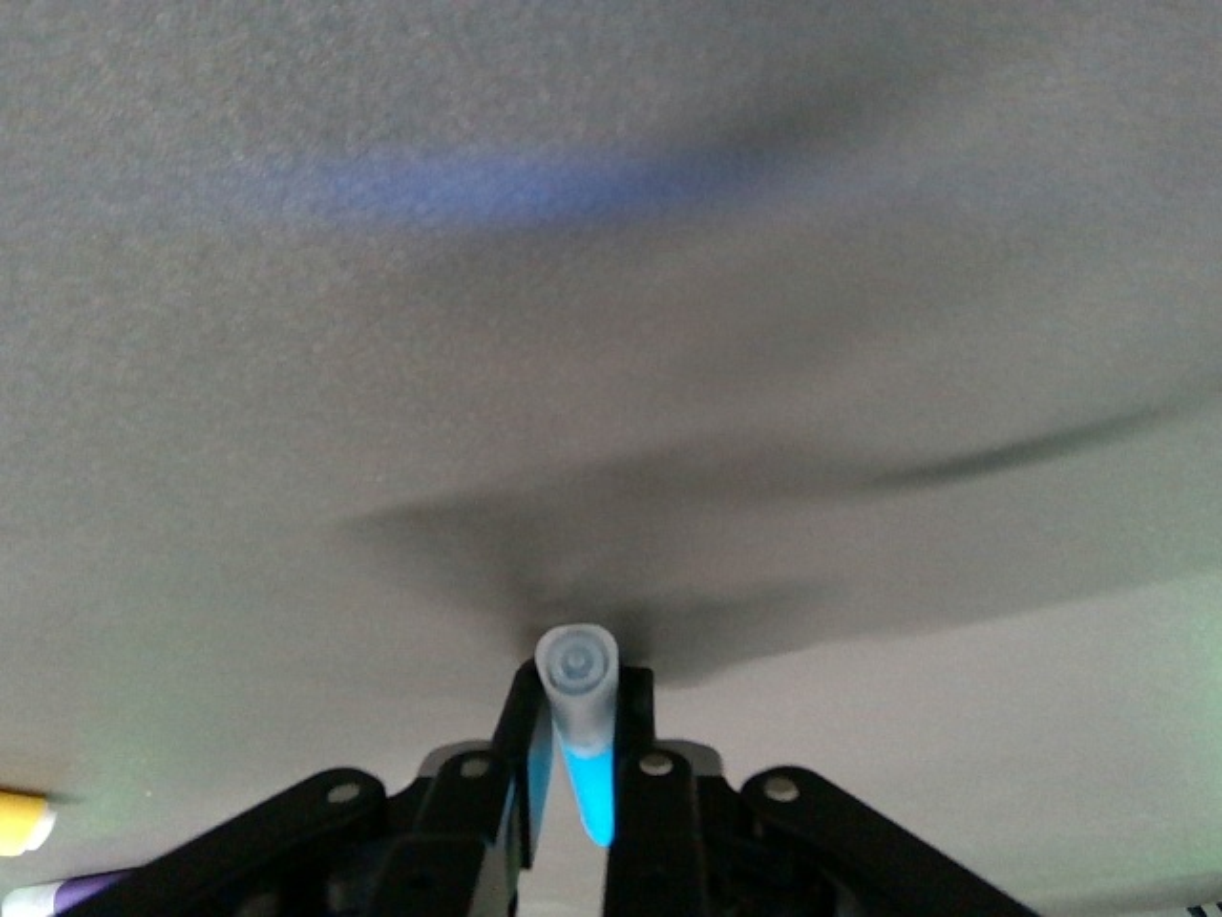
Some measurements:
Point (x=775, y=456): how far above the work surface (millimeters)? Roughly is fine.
0 millimetres

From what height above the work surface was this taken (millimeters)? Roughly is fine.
63 millimetres

